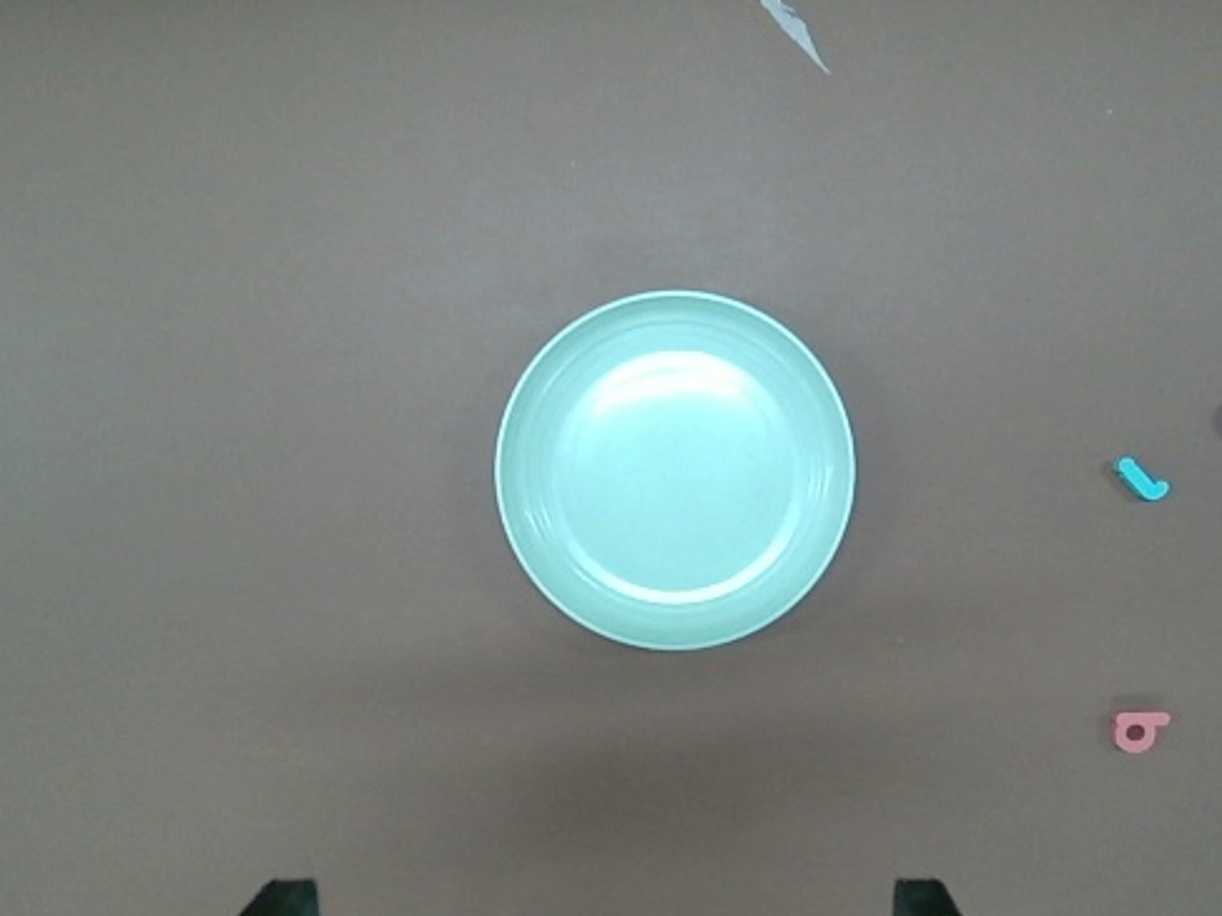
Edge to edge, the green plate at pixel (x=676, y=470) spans 19.6cm.
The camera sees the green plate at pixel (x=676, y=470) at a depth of 55.4cm.
